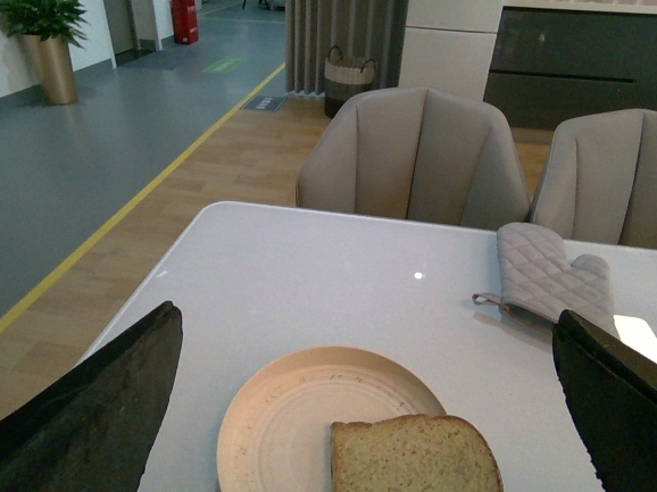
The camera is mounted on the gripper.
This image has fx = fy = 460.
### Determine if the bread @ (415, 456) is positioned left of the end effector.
No.

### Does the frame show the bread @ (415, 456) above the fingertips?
No.

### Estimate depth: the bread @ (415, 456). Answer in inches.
15.3 inches.

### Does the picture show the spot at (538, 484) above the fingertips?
No.

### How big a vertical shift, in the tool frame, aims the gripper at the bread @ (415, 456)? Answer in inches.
Down by 11.7 inches.

